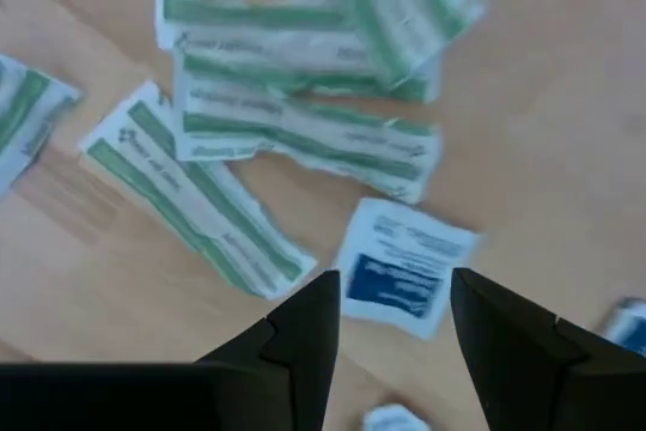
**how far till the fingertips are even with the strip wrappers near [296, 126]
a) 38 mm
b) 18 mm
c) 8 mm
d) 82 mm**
a

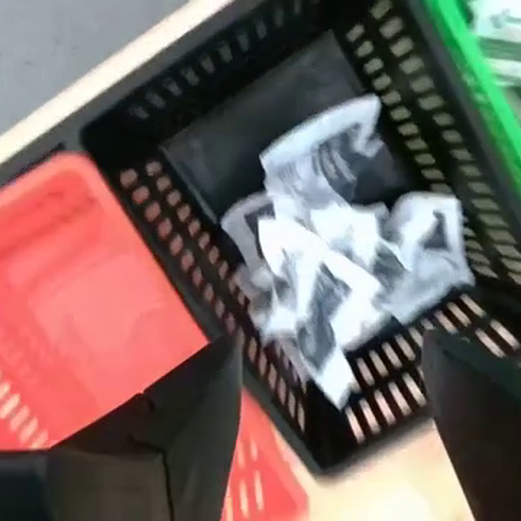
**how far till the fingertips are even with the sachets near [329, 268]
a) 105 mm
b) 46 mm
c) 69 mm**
b

